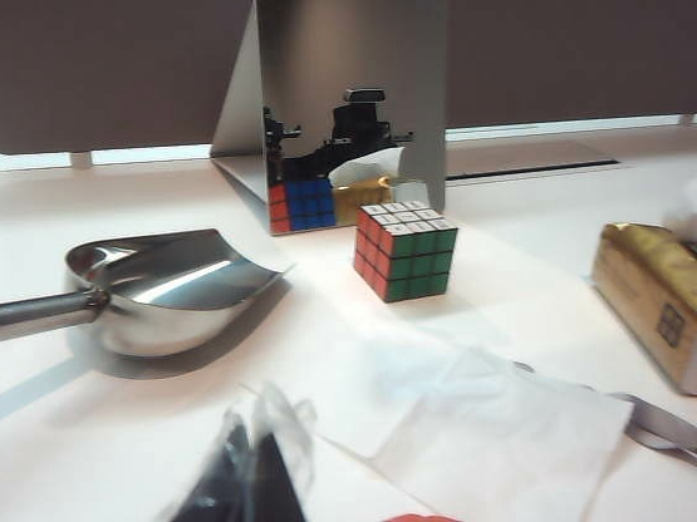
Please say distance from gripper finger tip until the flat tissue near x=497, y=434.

Distance from the claw tips to the flat tissue near x=497, y=434 is estimated at 26.8 cm.

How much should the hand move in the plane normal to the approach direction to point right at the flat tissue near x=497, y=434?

To line the gripper up with the flat tissue near x=497, y=434 in its own frame, it should move 11.5 cm to the right and 18.1 cm down.

